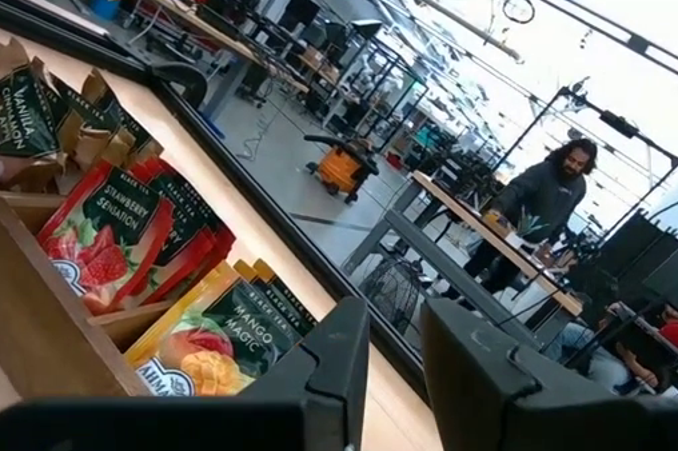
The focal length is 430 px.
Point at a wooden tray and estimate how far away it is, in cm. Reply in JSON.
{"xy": [58, 346], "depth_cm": 16.1}
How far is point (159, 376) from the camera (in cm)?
17.2
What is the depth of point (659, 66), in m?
3.144
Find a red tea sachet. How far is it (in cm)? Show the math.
Pixel: (104, 232)
Endpoints: (64, 204), (147, 270)
Apparent size = sqrt((147 - 64)^2 + (270 - 204)^2) = 106 px
True size: about 4.8 cm
Distance = focal length * true size / apparent size = 430 * 4.8 / 106 = 19.5 cm
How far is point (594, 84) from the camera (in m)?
3.430
